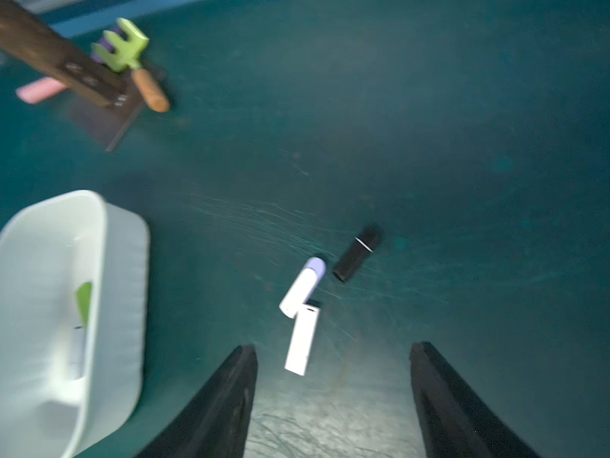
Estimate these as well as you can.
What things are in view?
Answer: A white bin, a green fork-like tool, a brown wooden-looking piece, a pink object, a black stick-like object, a white and lavender object, a small white block, and black gripper fingers.
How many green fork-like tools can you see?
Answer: I can see one.
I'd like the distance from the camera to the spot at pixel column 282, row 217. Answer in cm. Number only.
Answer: 29.7
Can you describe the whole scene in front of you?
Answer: I'm looking down at a dark teal surface with a few small objects lying near the middle, between my two black gripper fingers. A white bin with something green inside is at the left. At the top left there is a small green fork-like tool with an orange-brown handle, next to a brown wooden-looking piece.
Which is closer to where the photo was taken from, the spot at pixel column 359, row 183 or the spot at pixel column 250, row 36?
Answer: spot at pixel column 359, row 183
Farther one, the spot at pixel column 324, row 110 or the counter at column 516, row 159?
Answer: spot at pixel column 324, row 110
